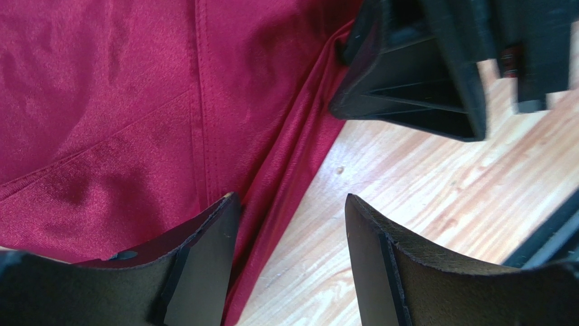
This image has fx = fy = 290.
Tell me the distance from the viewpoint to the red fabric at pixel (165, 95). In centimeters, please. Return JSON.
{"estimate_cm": 17.0}
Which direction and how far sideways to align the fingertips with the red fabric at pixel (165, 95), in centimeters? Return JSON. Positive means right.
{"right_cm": -7.4}
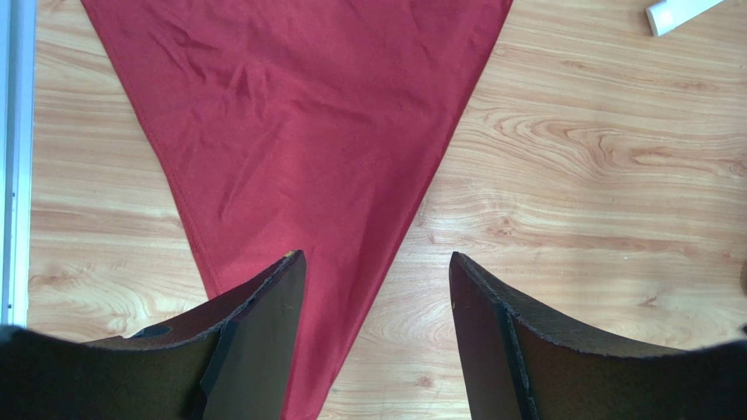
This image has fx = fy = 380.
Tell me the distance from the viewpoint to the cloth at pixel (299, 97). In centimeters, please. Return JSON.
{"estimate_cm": 33.3}
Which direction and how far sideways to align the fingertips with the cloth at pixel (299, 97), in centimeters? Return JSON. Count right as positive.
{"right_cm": -7.1}
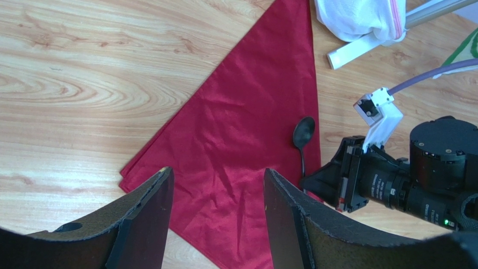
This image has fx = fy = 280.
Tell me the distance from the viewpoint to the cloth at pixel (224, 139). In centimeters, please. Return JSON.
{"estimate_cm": 41.8}
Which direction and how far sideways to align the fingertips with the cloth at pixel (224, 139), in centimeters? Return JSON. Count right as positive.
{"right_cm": 0.6}
